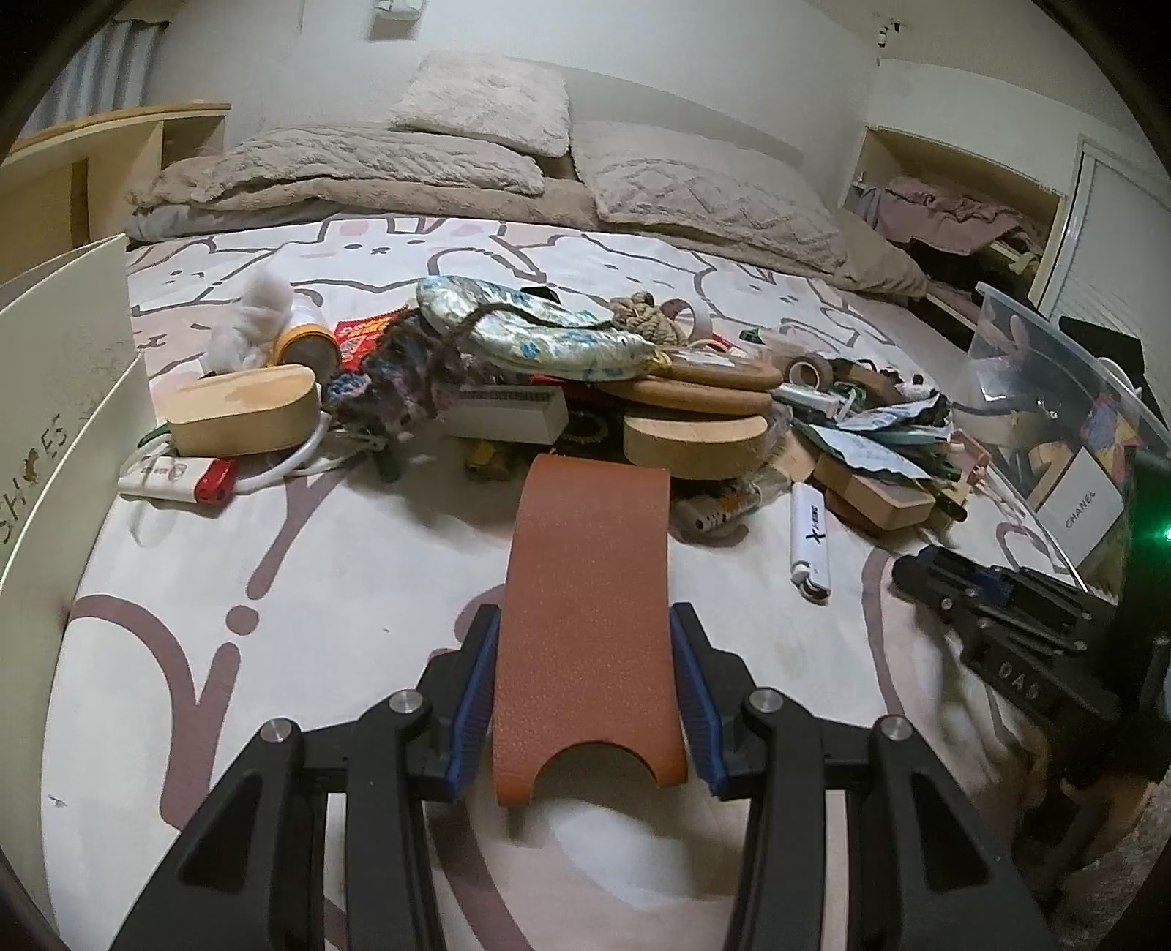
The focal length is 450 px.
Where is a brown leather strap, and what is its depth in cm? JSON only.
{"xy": [590, 608], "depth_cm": 11.2}
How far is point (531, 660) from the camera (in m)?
0.10
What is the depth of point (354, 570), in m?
0.15
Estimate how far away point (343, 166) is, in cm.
52.6
